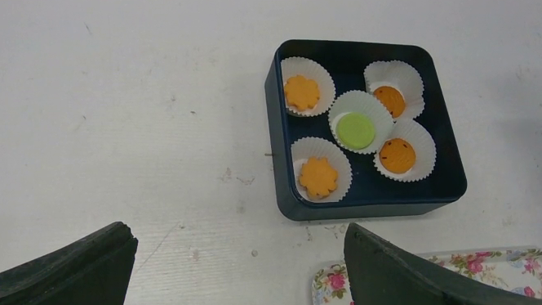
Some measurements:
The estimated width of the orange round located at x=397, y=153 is 4.0 centimeters.
